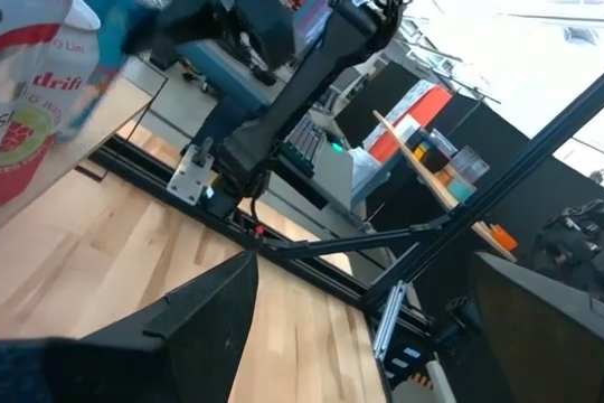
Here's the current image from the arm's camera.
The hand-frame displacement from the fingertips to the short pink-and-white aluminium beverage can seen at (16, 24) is 104 mm to the left, 69 mm up and 21 mm forward.
